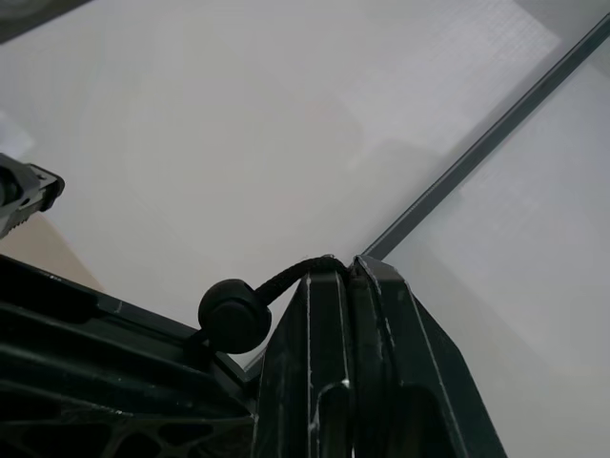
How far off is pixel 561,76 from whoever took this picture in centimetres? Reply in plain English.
Depth: 65.5 cm.
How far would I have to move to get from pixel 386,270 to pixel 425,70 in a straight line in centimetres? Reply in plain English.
Looks like 67.7 cm.
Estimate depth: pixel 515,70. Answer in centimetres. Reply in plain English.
Somewhere near 66.6 cm.
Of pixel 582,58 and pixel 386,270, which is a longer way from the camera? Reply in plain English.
Pixel 582,58 is further away.
